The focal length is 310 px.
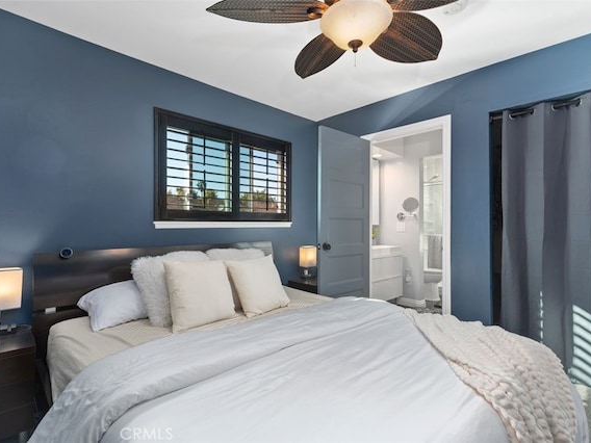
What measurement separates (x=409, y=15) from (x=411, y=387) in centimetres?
160

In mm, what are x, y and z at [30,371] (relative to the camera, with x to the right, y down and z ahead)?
(-1408, 799, 1634)

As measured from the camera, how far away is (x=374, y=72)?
9.35 ft

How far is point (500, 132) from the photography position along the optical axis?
9.49ft

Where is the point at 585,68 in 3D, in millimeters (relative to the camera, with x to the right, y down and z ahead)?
(2105, -1117, 2338)

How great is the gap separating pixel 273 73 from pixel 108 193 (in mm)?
1735

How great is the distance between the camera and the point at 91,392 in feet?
3.64

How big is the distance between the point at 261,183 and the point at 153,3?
187 cm

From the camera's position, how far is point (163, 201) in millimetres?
2684

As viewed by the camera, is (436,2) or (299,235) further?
(299,235)

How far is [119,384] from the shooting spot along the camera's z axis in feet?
3.53

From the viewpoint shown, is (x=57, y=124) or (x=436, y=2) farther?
(x=57, y=124)

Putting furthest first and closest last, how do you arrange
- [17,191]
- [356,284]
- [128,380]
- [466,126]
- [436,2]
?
[356,284], [466,126], [17,191], [436,2], [128,380]

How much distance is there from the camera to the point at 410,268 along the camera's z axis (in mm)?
4766

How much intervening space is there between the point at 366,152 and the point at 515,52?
1.54m

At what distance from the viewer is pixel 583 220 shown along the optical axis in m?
2.40

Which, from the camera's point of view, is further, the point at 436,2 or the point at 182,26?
the point at 182,26

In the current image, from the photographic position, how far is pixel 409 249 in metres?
4.79

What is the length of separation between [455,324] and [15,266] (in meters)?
2.74

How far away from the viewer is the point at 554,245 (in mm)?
2541

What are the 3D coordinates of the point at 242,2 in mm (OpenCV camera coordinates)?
(-234, -966, 1381)

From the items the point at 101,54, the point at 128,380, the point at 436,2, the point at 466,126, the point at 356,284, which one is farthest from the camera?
the point at 356,284

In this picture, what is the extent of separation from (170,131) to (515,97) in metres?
2.94
